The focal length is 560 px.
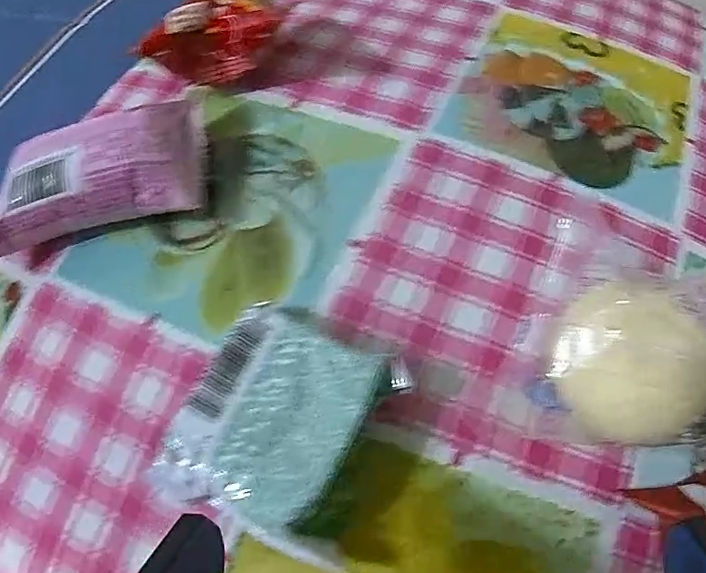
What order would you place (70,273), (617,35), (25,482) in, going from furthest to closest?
(617,35) > (70,273) > (25,482)

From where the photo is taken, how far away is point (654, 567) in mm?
153

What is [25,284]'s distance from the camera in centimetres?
21.8

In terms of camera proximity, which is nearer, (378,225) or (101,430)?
(101,430)

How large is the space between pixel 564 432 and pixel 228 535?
0.120m

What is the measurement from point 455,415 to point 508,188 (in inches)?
3.99

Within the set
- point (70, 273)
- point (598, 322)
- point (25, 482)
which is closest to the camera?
point (598, 322)

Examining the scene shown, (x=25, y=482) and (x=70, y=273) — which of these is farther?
(x=70, y=273)

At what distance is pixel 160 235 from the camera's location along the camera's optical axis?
225 millimetres

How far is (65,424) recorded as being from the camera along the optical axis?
188mm

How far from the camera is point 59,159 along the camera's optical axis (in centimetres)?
20.3

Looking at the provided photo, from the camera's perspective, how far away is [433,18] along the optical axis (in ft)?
0.944

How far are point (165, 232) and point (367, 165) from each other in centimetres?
8.9

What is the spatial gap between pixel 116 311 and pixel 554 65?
23.9cm

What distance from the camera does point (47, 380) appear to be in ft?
0.644

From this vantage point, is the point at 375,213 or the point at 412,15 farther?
the point at 412,15

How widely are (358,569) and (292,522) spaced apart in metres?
0.035

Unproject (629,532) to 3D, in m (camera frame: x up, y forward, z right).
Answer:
(-0.083, 0.160, 0.093)

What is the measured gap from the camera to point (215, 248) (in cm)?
22.1

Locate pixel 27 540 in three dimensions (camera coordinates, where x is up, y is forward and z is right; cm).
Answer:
(-8.6, 16.6, -12.4)

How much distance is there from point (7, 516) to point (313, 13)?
0.946 feet

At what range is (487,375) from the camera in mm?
190

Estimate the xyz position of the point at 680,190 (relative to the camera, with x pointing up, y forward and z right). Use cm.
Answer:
(4.9, 22.6, 14.8)
